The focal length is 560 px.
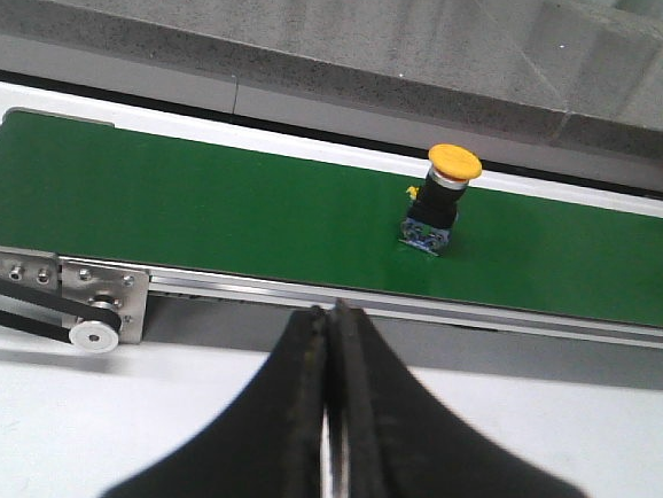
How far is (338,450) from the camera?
0.323 feet

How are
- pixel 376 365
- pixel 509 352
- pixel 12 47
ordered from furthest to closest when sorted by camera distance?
pixel 12 47 → pixel 509 352 → pixel 376 365

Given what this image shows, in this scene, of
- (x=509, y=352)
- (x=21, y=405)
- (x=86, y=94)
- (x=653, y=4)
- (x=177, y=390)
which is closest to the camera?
(x=21, y=405)

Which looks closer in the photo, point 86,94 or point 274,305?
point 274,305

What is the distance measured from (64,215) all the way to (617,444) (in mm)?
416

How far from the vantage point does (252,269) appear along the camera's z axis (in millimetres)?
363

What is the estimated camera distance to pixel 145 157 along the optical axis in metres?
0.424

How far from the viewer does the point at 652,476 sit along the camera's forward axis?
409mm

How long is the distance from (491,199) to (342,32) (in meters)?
0.301

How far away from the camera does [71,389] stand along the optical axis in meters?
0.348

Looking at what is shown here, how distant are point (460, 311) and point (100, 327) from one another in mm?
231

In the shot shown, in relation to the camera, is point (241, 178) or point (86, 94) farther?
point (86, 94)

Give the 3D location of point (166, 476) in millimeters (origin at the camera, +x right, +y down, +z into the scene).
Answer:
(-18, 25, 63)

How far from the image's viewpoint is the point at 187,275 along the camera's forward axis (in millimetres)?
351

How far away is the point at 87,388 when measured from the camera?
0.352 m

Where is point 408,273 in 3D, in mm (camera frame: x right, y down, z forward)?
(54, 17, 398)

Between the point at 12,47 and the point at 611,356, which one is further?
the point at 12,47

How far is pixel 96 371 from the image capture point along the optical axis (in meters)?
0.362

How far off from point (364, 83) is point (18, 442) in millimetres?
457

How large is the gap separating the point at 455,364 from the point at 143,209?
0.260m

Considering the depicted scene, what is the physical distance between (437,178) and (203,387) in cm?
20.9

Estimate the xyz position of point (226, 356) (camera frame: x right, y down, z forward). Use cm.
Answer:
(-7.3, 7.4, 39.6)

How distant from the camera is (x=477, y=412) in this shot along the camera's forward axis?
41.5cm
